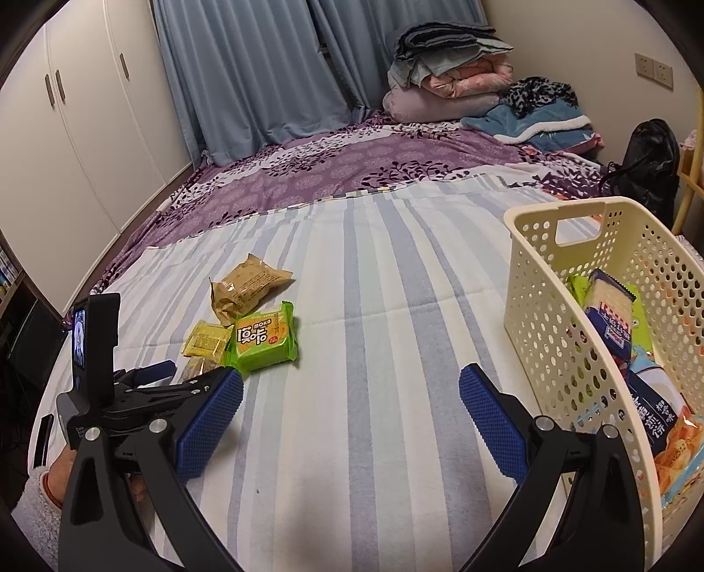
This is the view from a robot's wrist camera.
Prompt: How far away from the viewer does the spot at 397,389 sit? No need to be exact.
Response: 20 centimetres

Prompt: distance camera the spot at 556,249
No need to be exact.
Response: 18 centimetres

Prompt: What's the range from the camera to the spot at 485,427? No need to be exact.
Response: 8 centimetres

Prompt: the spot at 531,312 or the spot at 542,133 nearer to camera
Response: the spot at 531,312

